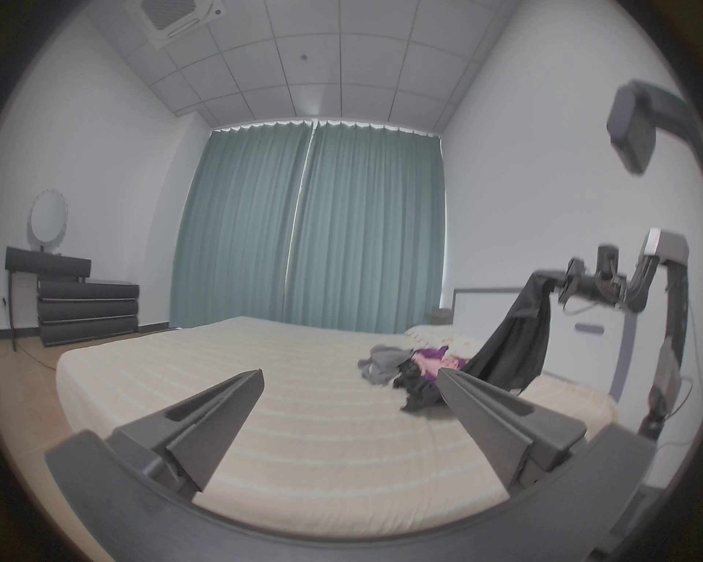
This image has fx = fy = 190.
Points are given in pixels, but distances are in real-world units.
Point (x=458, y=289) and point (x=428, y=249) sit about 0.61m from each other.
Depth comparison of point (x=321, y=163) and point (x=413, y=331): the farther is point (x=321, y=163).
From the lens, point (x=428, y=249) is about 2.01m away.
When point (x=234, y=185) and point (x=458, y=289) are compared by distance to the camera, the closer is point (x=458, y=289).
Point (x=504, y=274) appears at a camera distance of 1.06m.
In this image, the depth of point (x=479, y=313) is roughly 1.25m.
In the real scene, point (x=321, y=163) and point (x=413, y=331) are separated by 2.08m, point to point.
